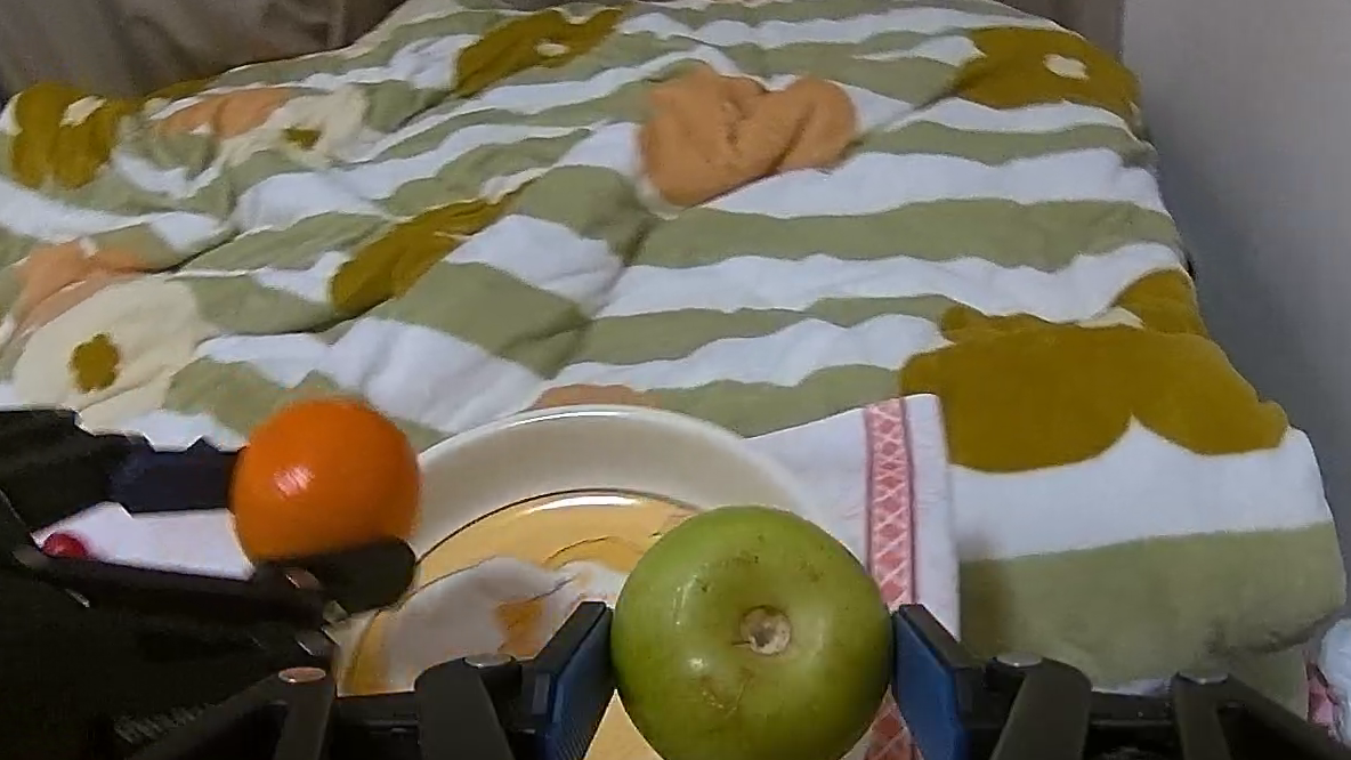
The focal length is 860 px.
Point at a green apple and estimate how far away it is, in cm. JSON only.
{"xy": [750, 641], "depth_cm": 12.5}
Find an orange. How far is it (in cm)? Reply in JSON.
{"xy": [325, 476], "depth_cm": 19.6}
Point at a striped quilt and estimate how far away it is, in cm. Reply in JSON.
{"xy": [757, 213], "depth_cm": 75.8}
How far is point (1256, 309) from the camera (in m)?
0.790
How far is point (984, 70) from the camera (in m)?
0.861
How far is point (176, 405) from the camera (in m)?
0.668
